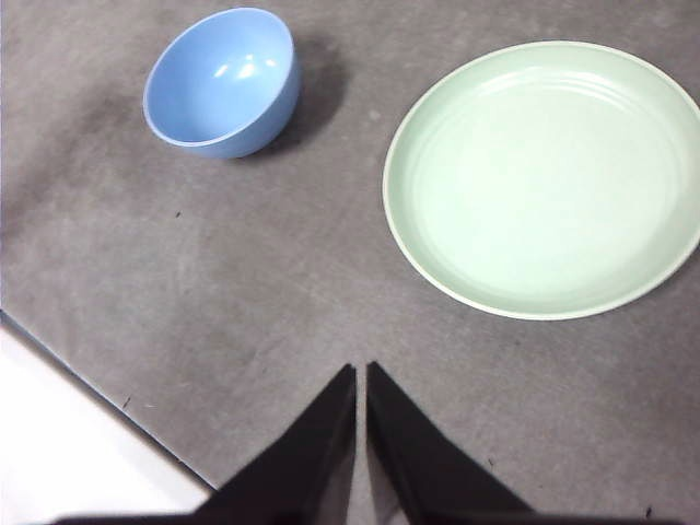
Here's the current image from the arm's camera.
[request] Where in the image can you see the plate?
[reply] <544, 176>
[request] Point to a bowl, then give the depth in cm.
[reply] <223, 80>, 44.8 cm
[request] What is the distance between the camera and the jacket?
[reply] No jacket in view, so I can't say.
